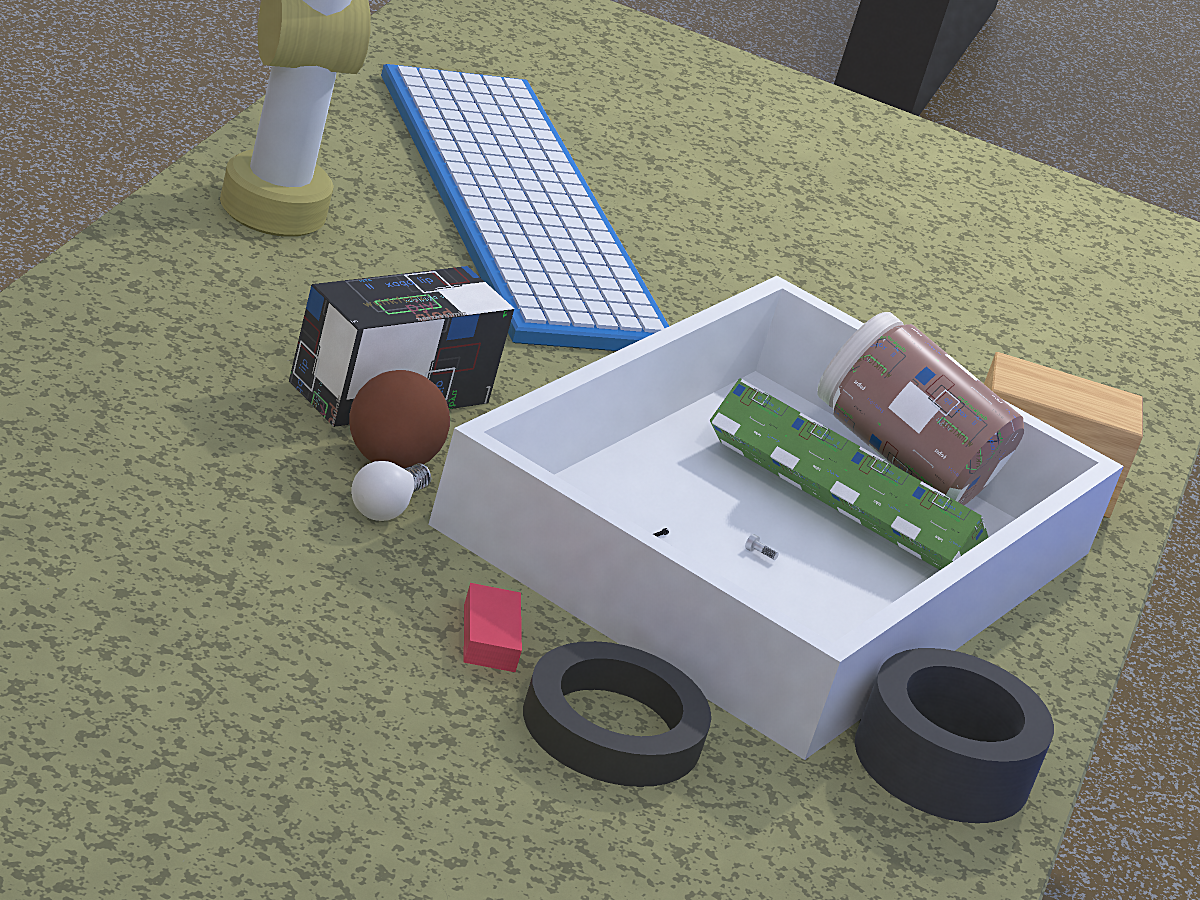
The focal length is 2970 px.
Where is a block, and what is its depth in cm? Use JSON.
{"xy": [492, 627], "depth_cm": 182.4}
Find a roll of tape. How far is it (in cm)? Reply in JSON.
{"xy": [605, 745], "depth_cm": 173.6}
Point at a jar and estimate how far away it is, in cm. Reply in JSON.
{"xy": [920, 408], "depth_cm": 203.8}
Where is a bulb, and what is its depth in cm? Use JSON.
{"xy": [387, 488], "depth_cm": 190.1}
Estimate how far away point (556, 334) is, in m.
2.180
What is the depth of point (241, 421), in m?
1.986
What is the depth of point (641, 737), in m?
1.752
